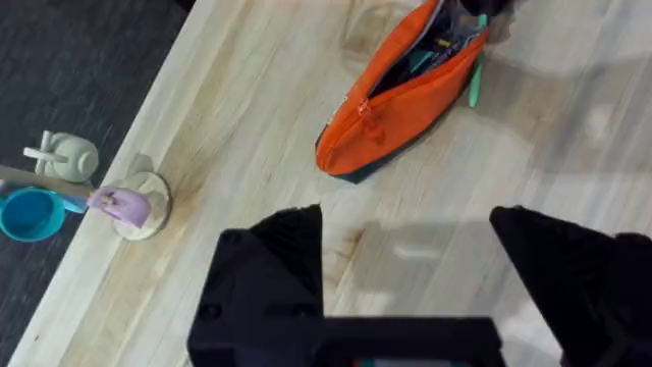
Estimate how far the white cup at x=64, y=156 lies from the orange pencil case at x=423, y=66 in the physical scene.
0.416 m
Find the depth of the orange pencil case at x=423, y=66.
0.423 m
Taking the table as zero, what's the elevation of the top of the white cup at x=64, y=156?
0.159 m
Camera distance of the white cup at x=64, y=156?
0.415 m
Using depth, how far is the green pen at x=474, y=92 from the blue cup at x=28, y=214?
0.512 m
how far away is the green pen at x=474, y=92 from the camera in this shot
0.429 m
